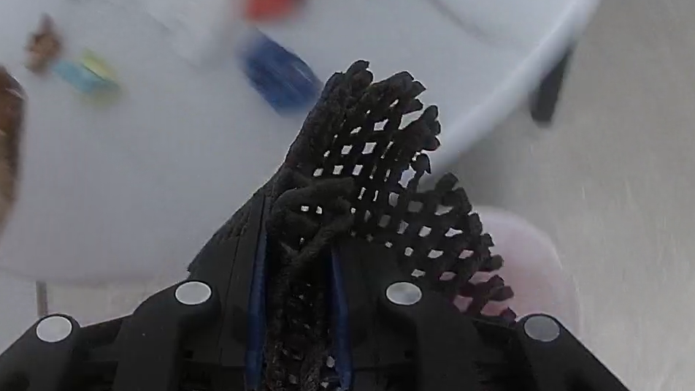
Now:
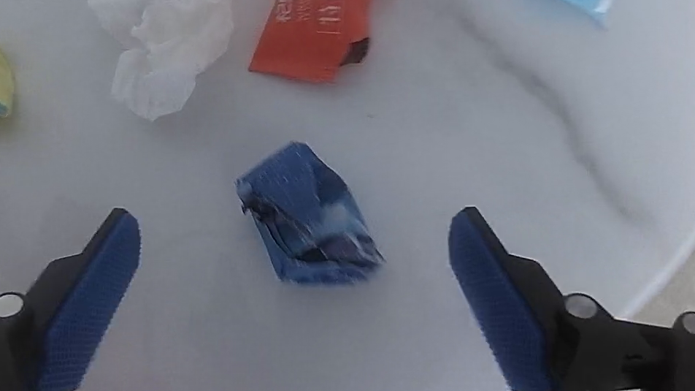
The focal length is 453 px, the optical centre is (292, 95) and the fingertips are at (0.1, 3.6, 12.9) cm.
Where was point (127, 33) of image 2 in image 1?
[175, 22]
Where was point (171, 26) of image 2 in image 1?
[198, 13]
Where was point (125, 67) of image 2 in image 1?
[178, 40]
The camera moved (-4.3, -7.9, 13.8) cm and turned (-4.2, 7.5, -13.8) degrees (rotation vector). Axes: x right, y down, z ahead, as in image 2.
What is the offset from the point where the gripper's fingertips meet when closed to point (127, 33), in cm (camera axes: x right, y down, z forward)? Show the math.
Match in image 1: (175, 22)
Lens distortion: small
With the camera's turn undone = (175, 22) rotated by (4.2, -7.5, 13.8) degrees = (134, -51)
Parallax in y = -51 - 33 = -84 px
Pixels from centre = -51 - 95 = -146 px
Depth = (focal length * move down - pixels from centre * move ahead) / parallax = (453 * (-7.9) - (-146) * 13.8) / (-84) = (-3578.7 - (-2014.8)) / (-84) = -1563.9 / (-84) = 18.6 cm
Right of the camera ~ -7.2 cm
Down from the camera ~ -2.7 cm
Offset = (right, down, depth) - fingertips = (-7.2, -2.7, 18.6) - (0.1, 3.6, 12.9) = (-7.3, -6.3, 5.7) cm
Would closing now pinch that exact spot? no
